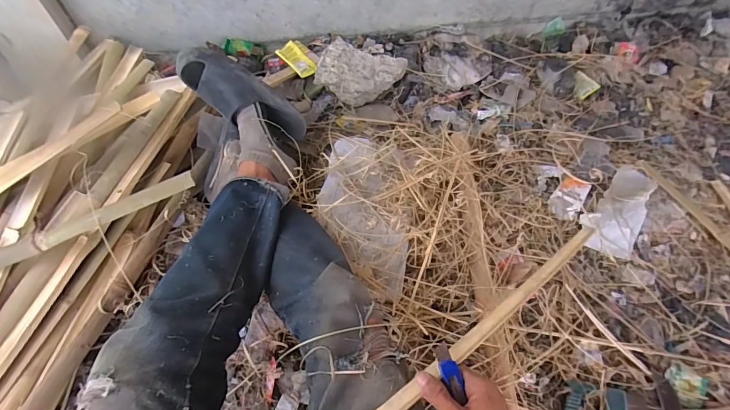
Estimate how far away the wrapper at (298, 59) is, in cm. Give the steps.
Edge pixels: (285, 44), (314, 72)
Real size ≈ 11.7 cm
Apparent size = √((314 - 285)² + (72 - 44)²) = 40 px
Focal length ≈ 370 px
Depth = focal length × real size / apparent size = 370 × 11.7 / 40 = 108.2 cm
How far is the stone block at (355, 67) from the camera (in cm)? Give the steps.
Edge pixels: (321, 53), (401, 78)
Real size ≈ 23.5 cm
Apparent size = √((401 - 321)² + (78 - 53)²) = 84 px
Depth = focal length × real size / apparent size = 370 × 23.5 / 84 = 103.5 cm
